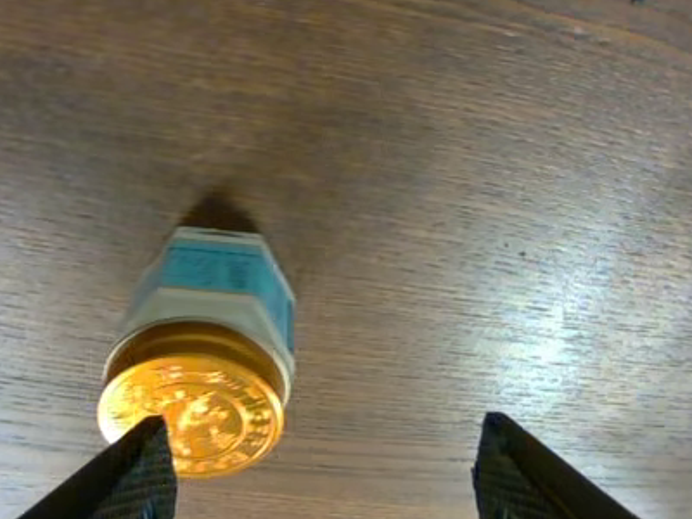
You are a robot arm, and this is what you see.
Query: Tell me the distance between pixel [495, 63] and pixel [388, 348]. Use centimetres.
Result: 9.2 centimeters
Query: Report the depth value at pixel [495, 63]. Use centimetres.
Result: 13.8 centimeters
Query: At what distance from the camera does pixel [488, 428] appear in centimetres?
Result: 9.0 centimeters
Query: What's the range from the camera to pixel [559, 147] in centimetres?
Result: 15.0 centimeters
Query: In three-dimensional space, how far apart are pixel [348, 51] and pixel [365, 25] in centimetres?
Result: 0.7 centimeters
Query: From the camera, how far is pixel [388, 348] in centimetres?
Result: 18.3 centimeters
